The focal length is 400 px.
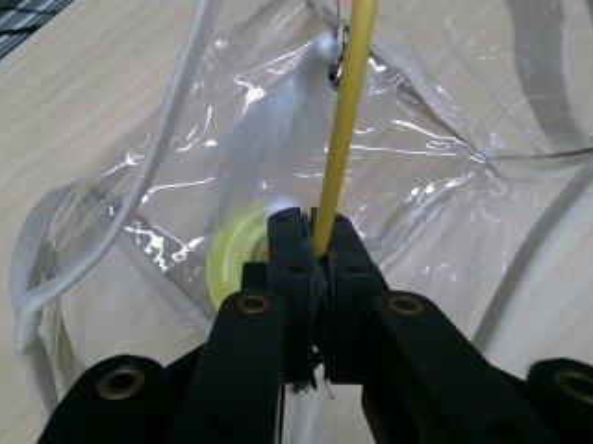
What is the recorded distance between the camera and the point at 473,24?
1.090 feet

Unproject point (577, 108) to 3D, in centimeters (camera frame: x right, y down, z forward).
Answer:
(21.9, -8.9, 32.7)

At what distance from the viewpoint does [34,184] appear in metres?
0.298

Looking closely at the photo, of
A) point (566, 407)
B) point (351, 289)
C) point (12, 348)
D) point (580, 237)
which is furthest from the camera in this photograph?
point (580, 237)

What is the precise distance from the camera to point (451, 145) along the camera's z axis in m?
0.315

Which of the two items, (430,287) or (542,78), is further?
(542,78)

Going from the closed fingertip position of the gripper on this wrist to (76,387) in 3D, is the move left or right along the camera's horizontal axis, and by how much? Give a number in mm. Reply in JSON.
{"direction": "left", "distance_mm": 33}

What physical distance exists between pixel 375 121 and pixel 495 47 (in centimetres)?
11.7

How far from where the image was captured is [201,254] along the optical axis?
0.966 ft

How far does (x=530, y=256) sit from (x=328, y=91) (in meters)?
0.195

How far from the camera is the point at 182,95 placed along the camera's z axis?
305mm

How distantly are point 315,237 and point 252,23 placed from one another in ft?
0.905

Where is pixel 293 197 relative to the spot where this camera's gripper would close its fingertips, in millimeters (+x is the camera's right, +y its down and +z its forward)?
(-5, -26, 191)

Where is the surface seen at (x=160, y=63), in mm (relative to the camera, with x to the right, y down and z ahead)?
(-109, -127, 315)

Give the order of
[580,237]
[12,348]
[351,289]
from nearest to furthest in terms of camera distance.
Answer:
[351,289]
[12,348]
[580,237]

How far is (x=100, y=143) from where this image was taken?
304mm

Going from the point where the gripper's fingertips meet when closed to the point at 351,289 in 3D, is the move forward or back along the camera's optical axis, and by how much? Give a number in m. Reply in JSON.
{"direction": "back", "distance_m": 0.030}

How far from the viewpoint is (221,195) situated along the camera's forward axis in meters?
0.302

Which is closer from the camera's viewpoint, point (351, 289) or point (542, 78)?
point (351, 289)

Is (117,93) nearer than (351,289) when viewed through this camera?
No

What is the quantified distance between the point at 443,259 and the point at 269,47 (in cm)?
21.1

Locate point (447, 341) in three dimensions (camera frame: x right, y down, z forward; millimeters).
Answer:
(24, 19, 65)

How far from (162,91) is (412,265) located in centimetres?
23.5

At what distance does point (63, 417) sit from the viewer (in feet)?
0.164

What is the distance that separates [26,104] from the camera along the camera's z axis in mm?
306

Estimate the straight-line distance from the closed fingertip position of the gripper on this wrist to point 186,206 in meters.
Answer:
0.205

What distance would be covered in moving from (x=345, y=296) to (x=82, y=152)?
0.290 meters
